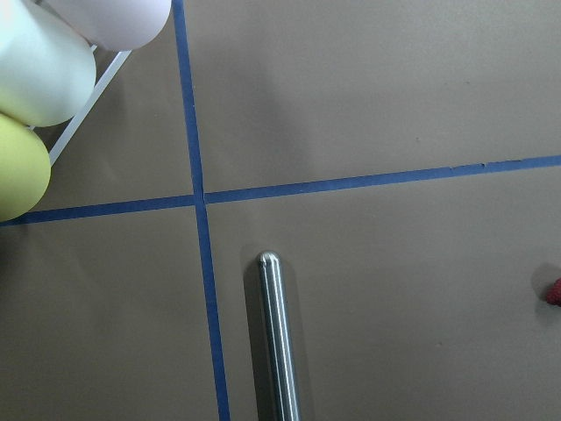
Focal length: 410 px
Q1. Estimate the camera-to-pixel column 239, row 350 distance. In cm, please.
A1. 37.0 cm, roughly.

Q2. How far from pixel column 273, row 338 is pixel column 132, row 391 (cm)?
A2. About 13.7 cm.

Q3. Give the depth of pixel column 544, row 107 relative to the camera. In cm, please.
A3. 38.4 cm from the camera.

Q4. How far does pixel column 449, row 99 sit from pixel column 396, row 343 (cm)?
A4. Approximately 23.2 cm.

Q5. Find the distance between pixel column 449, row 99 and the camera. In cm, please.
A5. 37.9 cm or so.

